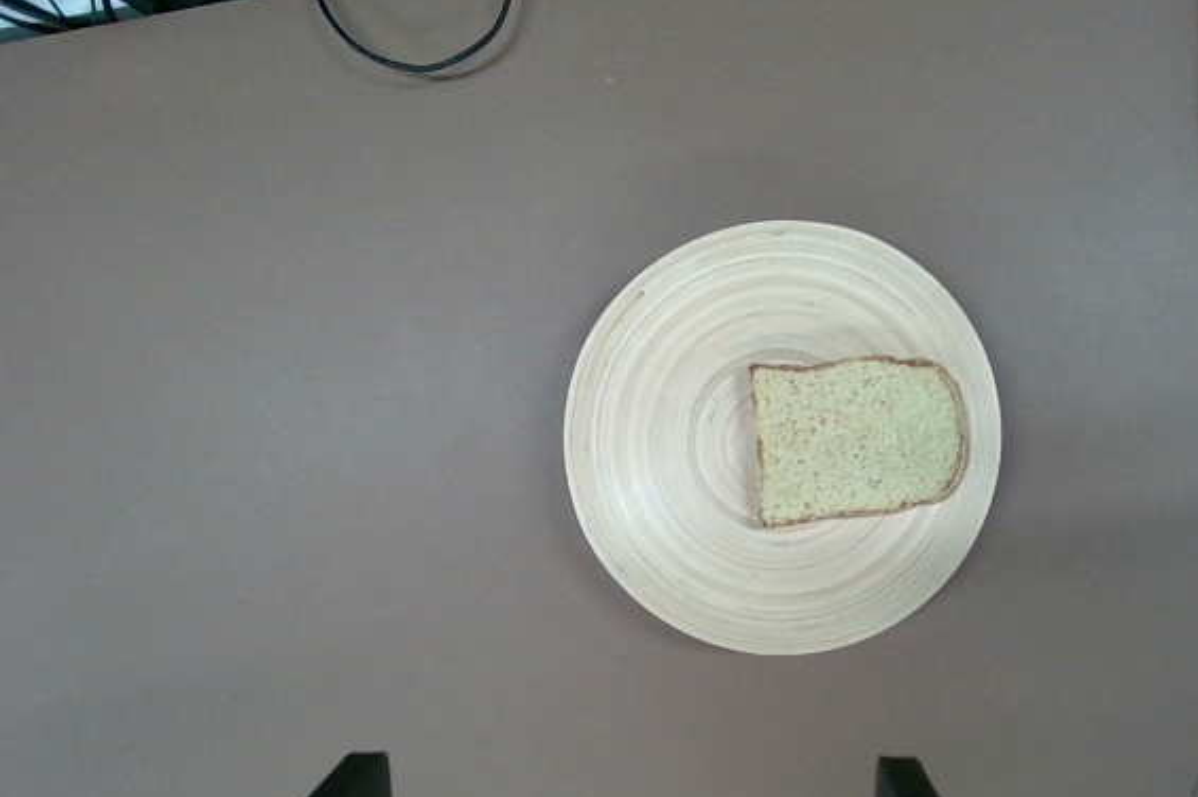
For grasp planning purposes, which is wider in reality, the bread or the plate near (662, 465)? -> the plate
Relative to the plate near (662, 465), how far left/right, up/down and forward/back is the bread near (859, 433), using the camera's directions? -> 13.8 cm right, then 2.1 cm up, then 2.8 cm back
